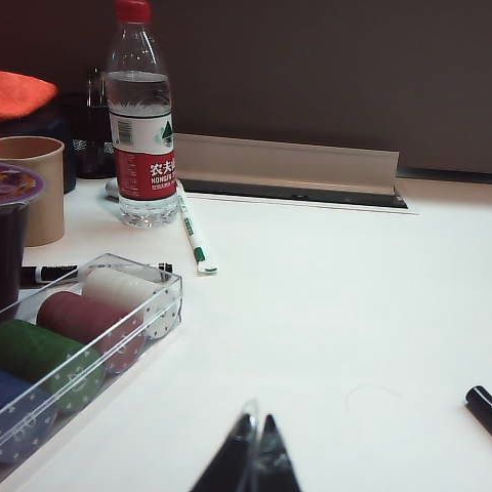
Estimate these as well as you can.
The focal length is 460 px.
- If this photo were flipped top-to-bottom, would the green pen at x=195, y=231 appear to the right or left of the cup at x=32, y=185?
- right
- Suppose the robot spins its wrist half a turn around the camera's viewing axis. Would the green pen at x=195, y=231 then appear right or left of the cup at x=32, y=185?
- left
